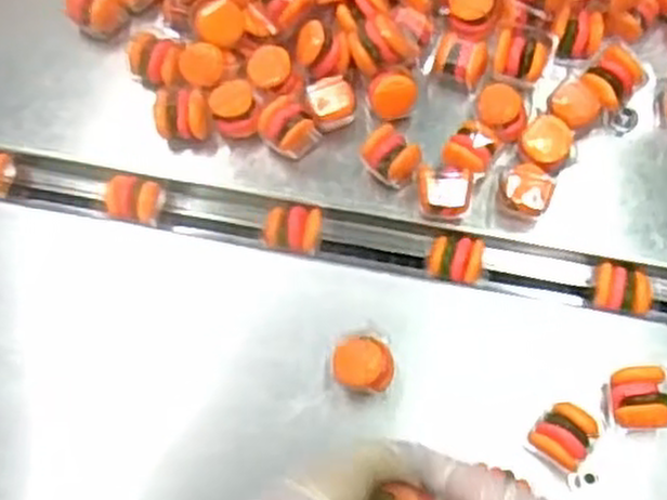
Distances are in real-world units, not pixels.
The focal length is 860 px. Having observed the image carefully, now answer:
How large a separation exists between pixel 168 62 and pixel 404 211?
0.17 m

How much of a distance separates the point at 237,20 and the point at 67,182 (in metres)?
0.16

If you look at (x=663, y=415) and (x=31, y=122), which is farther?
(x=31, y=122)

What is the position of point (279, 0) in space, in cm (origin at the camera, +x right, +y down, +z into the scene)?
(-3.3, -15.4, 53.4)

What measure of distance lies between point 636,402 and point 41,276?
35.5 cm

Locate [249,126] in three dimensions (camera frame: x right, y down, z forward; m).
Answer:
(-0.052, -0.077, 0.540)

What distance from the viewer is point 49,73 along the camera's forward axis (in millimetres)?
568

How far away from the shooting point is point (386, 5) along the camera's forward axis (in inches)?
20.99

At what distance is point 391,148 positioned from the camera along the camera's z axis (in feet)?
1.68

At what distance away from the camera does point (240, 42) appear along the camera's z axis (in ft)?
1.80

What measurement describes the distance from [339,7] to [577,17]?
0.15 metres

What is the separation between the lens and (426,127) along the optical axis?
55.3cm

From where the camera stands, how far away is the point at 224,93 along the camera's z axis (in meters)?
0.52

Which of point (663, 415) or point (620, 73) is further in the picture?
point (620, 73)

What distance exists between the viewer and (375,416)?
493mm

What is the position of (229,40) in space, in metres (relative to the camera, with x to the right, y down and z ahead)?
(-0.065, -0.132, 0.544)

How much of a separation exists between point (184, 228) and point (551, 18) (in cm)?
26.9

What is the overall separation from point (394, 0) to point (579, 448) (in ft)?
0.97

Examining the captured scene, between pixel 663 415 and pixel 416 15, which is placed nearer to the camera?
pixel 663 415

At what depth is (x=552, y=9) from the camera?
0.53m

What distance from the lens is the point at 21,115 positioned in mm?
561
